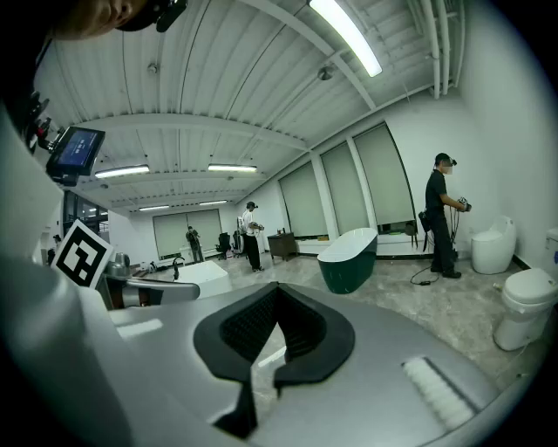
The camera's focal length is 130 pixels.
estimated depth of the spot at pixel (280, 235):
12 feet
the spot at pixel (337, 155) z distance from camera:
9 feet
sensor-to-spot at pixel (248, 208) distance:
11 feet
